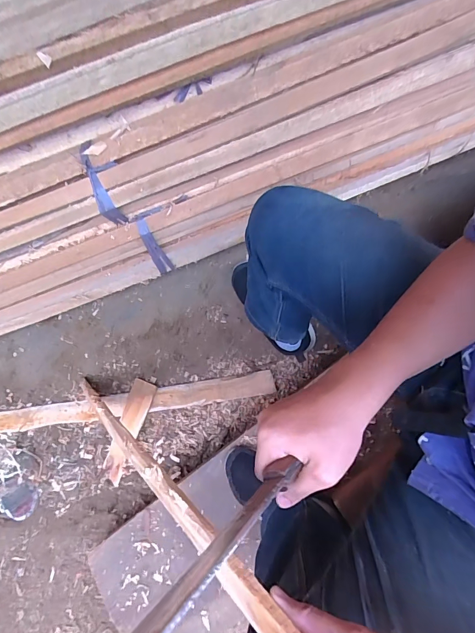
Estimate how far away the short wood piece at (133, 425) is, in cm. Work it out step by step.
Edge pixels: (146, 381), (108, 479)
Physical size: about 26.7 cm
Size in the image = sqrt((146 - 108)^2 + (479 - 381)^2) = 105 px
Focal length: about 360 px
Depth = focal length * physical size / size in the image = 360 * 26.7 / 105 = 91.5 cm
